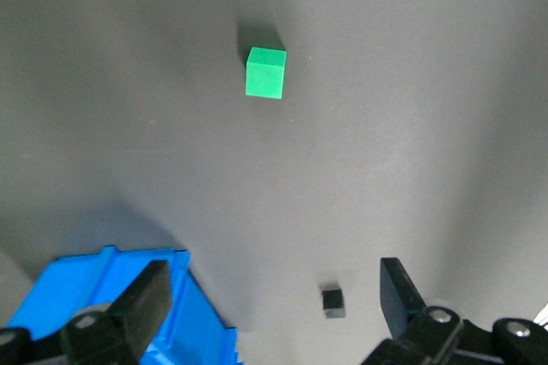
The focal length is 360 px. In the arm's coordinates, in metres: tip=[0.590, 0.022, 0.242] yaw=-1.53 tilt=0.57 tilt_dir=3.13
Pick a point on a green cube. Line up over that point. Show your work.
Green cube: at (264, 73)
Where the gripper would land: (295, 58)
Error right in the image ≈ -0.028 m
Error up in the image ≈ -0.001 m
Image right, in the arm's axes = (cos(yaw), sin(yaw)) = (cos(-1.53), sin(-1.53)) = (0.041, -0.999)
Image up, in the arm's axes = (-sin(yaw), cos(yaw)) = (0.999, 0.041)
Move = error right × image right + error up × image up = -0.028 × (0.041, -0.999) + (-0.001) × (0.999, 0.041) = (-0.002, 0.028) m
Target = tip + move = (0.590, 0.022) + (-0.002, 0.028) = (0.588, 0.050) m
Distance to move = √((-0.002)² + 0.028²) = 0.028 m
Lined up already (within 0.02 m)? 0.028 ≥ 0.02, so no
